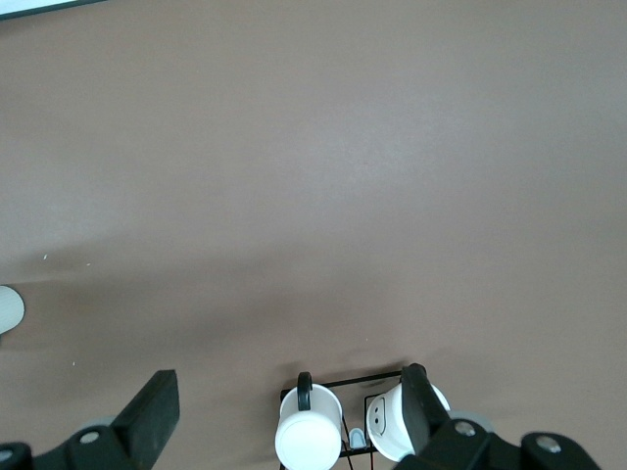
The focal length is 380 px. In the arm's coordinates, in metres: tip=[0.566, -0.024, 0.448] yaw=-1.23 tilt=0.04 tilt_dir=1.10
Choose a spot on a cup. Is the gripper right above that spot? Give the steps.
Cup: pixel (308, 441)
Where the gripper would land: (314, 248)
Error right in the image ≈ -0.007 m
Error up in the image ≈ -0.229 m
Image right, in the arm's axes = (cos(yaw), sin(yaw)) = (cos(-1.23), sin(-1.23)) = (0.334, -0.942)
Image up, in the arm's axes = (-sin(yaw), cos(yaw)) = (0.942, 0.334)
Move = error right · image right + error up · image up = -0.007 · (0.334, -0.942) + (-0.229) · (0.942, 0.334) = (-0.218, -0.070) m
New position = tip + move = (0.566, -0.024) + (-0.218, -0.070) = (0.348, -0.094) m
Length of the move = √((-0.218)² + (-0.070)²) = 0.229 m
Lined up (within 0.02 m)? 0.229 ≥ 0.02, so no
